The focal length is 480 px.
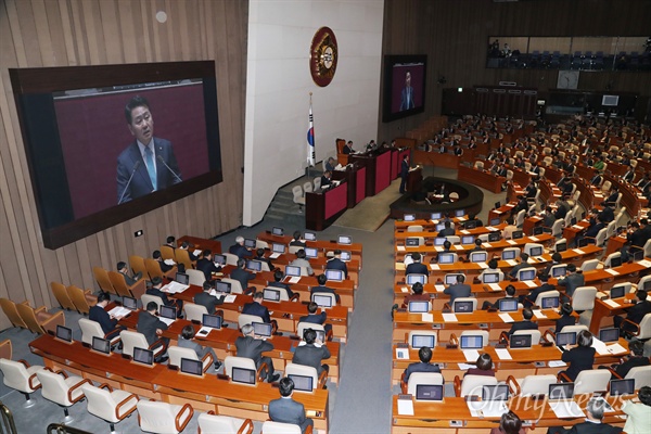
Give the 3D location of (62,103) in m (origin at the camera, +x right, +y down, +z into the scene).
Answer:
(-5.42, -2.34, 9.98)

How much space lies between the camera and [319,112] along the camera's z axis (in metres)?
19.8

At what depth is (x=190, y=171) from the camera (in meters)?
13.9

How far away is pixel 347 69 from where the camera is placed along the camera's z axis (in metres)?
21.2

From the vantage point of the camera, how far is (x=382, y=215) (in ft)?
56.1

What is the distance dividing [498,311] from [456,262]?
9.30 feet

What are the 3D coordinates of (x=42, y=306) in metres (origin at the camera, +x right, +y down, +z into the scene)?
(-5.76, 1.82, 9.86)

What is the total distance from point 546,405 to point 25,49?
1093 cm

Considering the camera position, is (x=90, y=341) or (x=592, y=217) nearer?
(x=90, y=341)

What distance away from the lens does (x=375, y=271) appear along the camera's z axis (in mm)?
13000

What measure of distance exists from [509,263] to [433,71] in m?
23.1

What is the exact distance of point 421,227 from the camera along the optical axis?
565 inches

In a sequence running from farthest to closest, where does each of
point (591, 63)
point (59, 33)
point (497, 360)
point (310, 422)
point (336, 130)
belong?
point (591, 63)
point (336, 130)
point (59, 33)
point (497, 360)
point (310, 422)

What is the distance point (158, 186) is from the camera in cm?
1283

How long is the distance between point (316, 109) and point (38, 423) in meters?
14.8

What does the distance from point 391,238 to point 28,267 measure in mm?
9917

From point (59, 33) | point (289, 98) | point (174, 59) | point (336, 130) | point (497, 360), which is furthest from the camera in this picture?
point (336, 130)

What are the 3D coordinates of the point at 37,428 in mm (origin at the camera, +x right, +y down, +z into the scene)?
(-4353, 3189, 7312)

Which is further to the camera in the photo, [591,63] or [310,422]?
[591,63]

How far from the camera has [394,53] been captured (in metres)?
25.4

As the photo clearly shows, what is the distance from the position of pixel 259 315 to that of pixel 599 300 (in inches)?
273

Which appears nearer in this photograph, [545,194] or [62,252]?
[62,252]

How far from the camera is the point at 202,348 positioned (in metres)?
8.34
